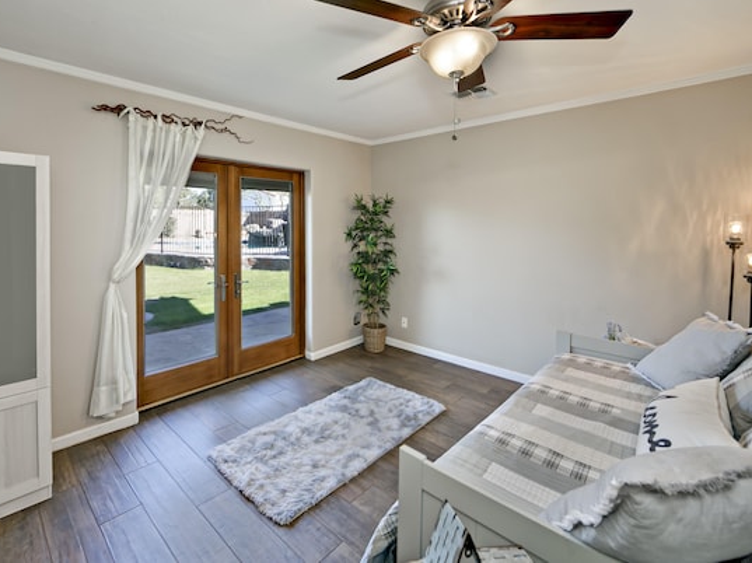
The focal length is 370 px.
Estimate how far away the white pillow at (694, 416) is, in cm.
142.7
